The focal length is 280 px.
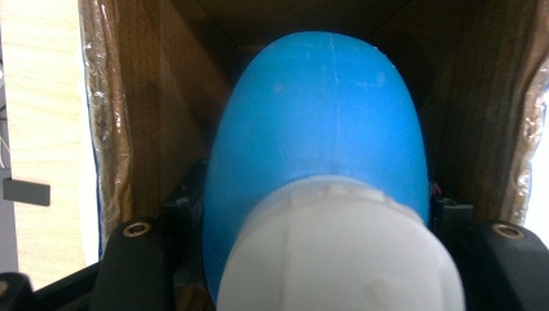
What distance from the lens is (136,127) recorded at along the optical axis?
7.9cm

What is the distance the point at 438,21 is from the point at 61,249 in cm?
34.4

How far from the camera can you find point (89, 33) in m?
0.062

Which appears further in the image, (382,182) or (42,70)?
(42,70)

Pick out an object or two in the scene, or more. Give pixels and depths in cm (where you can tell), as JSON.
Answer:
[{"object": "brown inner walls", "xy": [149, 117], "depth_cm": 8.6}, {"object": "rounded blue bottle", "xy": [317, 122], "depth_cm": 6.9}, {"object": "white cap", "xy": [337, 253]}]

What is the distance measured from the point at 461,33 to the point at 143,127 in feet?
0.325

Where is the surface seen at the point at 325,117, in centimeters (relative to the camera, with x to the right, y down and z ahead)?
(1.3, -1.0, 6.9)

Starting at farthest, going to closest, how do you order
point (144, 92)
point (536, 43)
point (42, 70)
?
point (42, 70), point (144, 92), point (536, 43)

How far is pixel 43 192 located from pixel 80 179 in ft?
0.140

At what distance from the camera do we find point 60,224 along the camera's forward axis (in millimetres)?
267

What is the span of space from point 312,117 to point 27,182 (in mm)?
314

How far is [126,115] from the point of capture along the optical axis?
0.228 ft

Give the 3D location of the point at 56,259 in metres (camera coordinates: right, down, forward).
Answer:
(-0.214, 0.101, 0.272)

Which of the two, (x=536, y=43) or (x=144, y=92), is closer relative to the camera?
(x=536, y=43)

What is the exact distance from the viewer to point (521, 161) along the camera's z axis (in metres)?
0.063

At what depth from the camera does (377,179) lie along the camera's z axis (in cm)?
7.0

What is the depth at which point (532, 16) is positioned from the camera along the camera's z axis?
0.198ft

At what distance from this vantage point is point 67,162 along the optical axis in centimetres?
25.8
